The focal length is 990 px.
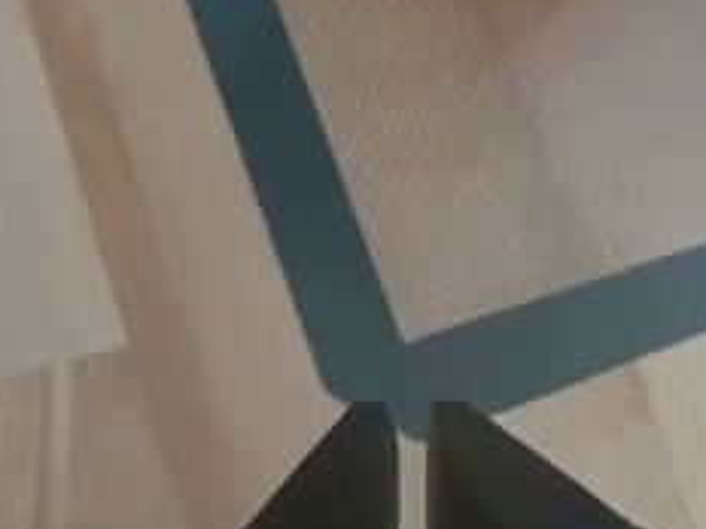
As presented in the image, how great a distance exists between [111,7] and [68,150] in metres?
0.042

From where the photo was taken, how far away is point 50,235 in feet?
0.748

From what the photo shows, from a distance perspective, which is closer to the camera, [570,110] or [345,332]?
[345,332]

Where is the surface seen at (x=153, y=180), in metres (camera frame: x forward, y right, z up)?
(0.243, -0.050, 0.021)

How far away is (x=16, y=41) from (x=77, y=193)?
0.041 metres

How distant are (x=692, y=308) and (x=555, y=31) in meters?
0.097

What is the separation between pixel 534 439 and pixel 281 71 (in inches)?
4.76

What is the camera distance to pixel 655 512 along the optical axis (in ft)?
0.907

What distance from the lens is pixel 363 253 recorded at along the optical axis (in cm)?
26.1

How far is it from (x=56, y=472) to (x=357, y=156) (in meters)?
0.115

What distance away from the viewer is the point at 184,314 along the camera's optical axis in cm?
23.6

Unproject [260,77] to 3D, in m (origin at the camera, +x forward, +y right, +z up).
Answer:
(0.264, -0.025, 0.050)

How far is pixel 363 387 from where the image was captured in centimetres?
25.0

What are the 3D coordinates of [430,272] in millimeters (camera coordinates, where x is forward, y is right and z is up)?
(269, 21, -2)

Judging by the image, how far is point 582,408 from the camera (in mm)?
276

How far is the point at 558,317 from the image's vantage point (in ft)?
0.926

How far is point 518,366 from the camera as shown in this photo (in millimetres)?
272

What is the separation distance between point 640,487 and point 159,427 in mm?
137

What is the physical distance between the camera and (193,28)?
0.260 m

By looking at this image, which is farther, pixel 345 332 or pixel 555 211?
pixel 555 211
